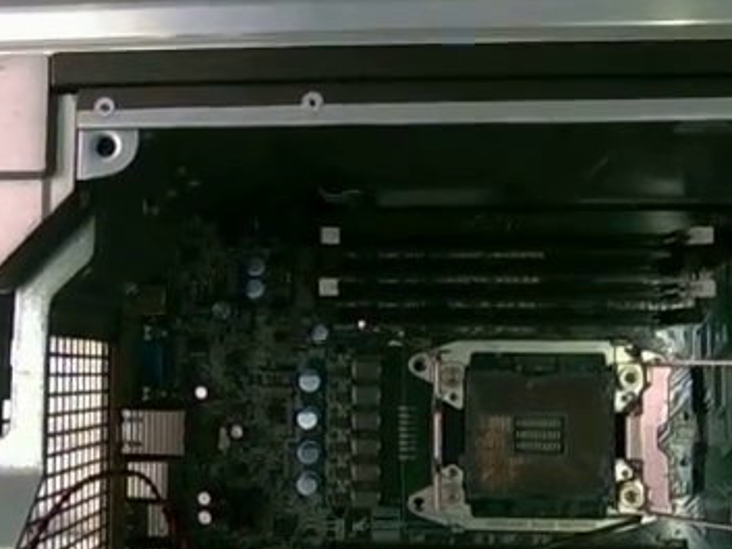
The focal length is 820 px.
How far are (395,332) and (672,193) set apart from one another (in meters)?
0.115

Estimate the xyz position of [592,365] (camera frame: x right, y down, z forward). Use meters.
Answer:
(0.089, 0.036, 0.330)

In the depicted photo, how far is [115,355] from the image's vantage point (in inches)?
11.82

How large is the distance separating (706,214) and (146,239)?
0.705 ft

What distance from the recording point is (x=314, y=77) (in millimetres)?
192

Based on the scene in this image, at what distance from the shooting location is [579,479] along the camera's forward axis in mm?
324

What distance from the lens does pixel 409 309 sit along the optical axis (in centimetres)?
33.2

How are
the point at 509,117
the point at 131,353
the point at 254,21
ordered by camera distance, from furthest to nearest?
the point at 254,21 → the point at 131,353 → the point at 509,117

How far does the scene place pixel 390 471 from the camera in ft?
1.071

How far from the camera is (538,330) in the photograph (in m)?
0.332

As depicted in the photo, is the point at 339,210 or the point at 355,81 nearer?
the point at 355,81

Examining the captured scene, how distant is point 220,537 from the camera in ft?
1.060

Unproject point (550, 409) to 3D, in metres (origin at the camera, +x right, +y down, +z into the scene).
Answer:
(0.073, 0.054, 0.327)

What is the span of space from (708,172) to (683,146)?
5.3 cm

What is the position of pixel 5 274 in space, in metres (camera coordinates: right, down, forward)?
(-0.089, 0.000, 0.198)

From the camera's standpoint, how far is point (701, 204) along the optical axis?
33.1 centimetres

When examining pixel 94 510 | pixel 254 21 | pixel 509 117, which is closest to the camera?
pixel 509 117

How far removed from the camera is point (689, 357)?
1.087 ft

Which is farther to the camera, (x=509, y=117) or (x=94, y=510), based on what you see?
(x=94, y=510)

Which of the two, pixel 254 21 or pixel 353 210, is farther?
pixel 254 21

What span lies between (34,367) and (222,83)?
85mm

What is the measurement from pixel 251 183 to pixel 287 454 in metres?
0.113

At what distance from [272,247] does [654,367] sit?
0.156 m
